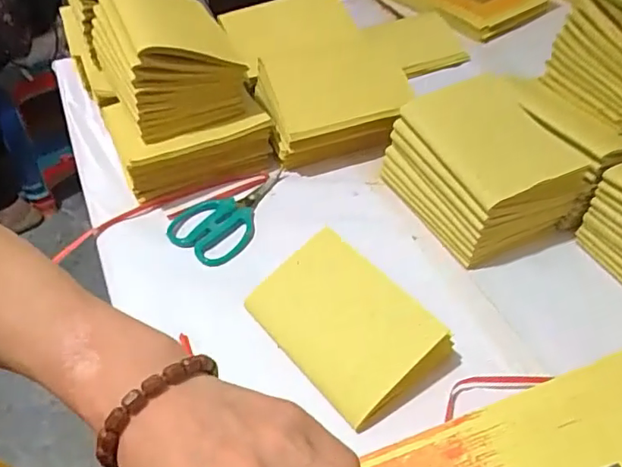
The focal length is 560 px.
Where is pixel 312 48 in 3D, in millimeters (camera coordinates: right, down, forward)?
(2, -233, 706)

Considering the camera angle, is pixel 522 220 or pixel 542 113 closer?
pixel 522 220

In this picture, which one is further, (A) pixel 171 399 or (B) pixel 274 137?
(B) pixel 274 137

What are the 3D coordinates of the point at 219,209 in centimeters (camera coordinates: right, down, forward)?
(-10.2, -2.7, 62.6)

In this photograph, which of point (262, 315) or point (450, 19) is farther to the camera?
point (450, 19)

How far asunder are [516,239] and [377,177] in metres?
0.179

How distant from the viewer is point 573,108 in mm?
592

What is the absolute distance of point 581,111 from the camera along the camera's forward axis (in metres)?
0.585

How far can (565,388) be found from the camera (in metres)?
0.286

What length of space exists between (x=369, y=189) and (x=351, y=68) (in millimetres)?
194

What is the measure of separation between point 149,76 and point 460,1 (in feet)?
1.987

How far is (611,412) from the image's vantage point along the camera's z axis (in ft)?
0.911

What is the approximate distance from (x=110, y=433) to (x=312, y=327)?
0.927 feet

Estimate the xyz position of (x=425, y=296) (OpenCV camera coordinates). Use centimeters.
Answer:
(11.5, 6.3, 56.1)

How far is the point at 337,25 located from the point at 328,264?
1.115 ft

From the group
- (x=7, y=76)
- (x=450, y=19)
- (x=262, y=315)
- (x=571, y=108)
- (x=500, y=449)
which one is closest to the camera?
(x=500, y=449)

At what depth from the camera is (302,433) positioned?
22.3cm

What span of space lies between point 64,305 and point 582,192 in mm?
476

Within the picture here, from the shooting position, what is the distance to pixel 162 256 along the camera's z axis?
602 mm

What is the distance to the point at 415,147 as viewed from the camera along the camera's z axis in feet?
1.947

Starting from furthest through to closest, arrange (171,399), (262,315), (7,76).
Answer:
1. (7,76)
2. (262,315)
3. (171,399)

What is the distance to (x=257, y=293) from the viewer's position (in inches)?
20.74

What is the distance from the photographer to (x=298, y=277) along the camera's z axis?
51.8 cm
